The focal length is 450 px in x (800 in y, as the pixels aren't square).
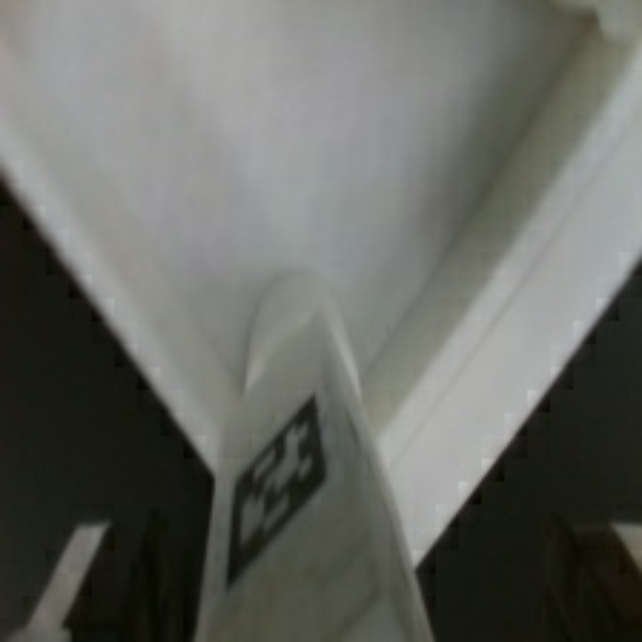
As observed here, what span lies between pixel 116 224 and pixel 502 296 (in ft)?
0.354

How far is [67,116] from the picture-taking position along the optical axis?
12.9cm

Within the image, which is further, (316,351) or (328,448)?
(316,351)

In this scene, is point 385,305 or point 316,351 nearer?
point 316,351

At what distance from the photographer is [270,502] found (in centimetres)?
8.3

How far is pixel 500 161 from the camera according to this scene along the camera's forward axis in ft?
0.473

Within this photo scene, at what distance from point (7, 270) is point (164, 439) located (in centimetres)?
5.5

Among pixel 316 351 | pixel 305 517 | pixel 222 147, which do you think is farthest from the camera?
pixel 222 147

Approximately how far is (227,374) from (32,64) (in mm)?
73

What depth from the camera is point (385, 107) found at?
5.42 inches

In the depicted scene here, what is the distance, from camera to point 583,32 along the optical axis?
5.41 inches

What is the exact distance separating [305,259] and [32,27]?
84 mm

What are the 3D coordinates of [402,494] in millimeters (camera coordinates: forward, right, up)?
(133, 23, -30)

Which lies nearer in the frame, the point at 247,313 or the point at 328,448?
the point at 328,448

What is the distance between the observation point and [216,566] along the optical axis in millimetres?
85

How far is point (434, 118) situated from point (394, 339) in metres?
0.041

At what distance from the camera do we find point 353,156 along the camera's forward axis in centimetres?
14.0

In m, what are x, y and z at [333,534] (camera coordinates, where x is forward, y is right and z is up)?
(0.067, 0.001, -0.018)

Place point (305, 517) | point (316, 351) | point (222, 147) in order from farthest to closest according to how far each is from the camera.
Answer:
point (222, 147)
point (316, 351)
point (305, 517)

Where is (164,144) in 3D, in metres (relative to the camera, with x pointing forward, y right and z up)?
(0.133, -0.047, 0.028)

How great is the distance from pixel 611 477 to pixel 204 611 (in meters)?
0.162

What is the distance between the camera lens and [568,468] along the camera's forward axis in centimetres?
17.1

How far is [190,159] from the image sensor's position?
0.135 m
